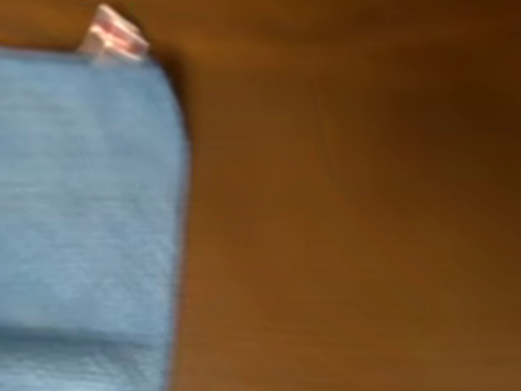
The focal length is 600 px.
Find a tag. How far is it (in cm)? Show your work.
Position in the image: (113, 43)
Opposite edges: (90, 27), (145, 54)
Size in the image = sqrt((145 - 90)**2 + (54 - 27)**2) = 61 px
True size ~ 3.0 cm
Depth = focal length * true size / size in the image = 600 * 3.0 / 61 = 29.5 cm
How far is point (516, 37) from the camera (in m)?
0.312
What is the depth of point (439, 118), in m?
0.310
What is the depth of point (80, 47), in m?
0.298
